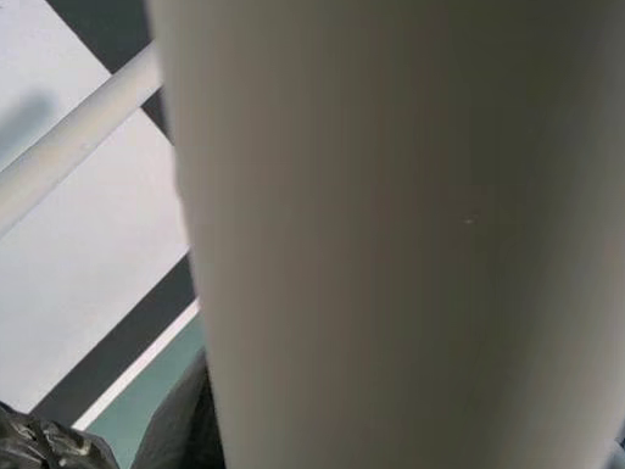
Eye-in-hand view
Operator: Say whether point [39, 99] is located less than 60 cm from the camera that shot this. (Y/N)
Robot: Y.
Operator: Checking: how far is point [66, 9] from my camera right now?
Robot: It's roughly 42.4 cm from the lens.
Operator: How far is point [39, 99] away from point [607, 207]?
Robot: I'd say 50.0 cm.
